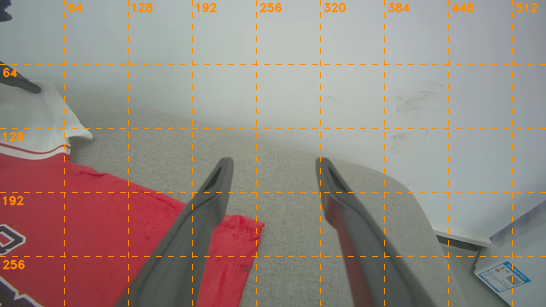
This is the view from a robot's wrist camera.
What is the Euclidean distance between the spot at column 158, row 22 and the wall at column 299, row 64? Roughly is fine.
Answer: approx. 0.34 meters
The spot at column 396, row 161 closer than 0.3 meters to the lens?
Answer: no
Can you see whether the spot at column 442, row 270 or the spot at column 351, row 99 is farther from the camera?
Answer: the spot at column 351, row 99
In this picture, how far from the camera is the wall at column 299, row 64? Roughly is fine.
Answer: approx. 0.47 meters
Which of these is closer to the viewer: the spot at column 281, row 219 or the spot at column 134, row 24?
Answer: the spot at column 281, row 219
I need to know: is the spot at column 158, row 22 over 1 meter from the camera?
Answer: no
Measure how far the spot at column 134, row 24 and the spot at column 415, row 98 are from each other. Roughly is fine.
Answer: approx. 0.68 meters
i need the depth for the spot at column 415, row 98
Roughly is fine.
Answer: approx. 0.46 meters
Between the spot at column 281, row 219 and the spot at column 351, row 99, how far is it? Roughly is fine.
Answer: approx. 0.35 meters
